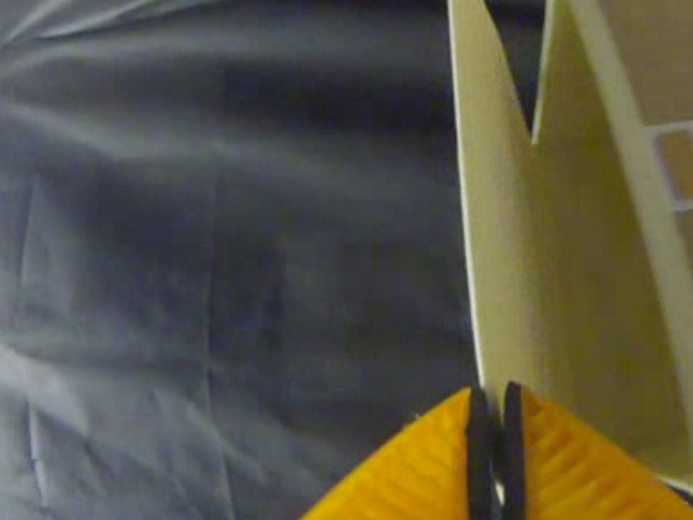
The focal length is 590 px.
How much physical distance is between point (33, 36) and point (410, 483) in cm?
128.1

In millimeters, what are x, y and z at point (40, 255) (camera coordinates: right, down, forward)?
(-518, 15, 892)

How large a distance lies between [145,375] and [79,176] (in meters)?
0.387

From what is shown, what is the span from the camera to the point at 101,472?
77.7cm

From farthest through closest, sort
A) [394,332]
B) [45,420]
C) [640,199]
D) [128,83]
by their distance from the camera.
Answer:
[128,83] > [45,420] > [394,332] > [640,199]

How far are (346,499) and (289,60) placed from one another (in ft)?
2.852

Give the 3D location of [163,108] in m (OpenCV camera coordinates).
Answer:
(-0.307, -0.262, 0.896)

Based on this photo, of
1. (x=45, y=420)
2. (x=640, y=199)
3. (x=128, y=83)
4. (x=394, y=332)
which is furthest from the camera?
(x=128, y=83)

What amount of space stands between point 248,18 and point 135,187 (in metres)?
0.360

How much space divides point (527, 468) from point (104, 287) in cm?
83.3

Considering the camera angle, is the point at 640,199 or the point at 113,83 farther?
the point at 113,83

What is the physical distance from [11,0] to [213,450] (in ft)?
3.260

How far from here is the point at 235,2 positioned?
35.91 inches

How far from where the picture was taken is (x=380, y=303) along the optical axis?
2.387 feet

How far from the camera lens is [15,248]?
91.4 centimetres

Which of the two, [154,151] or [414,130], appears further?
[154,151]

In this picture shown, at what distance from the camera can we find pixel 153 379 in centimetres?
78.2

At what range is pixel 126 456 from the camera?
2.526ft

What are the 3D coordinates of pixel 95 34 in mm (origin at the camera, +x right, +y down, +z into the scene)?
(-515, -458, 995)

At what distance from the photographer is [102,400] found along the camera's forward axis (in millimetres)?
797

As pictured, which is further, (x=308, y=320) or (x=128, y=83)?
(x=128, y=83)

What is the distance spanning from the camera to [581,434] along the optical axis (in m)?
0.119

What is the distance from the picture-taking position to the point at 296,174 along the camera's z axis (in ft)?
2.631
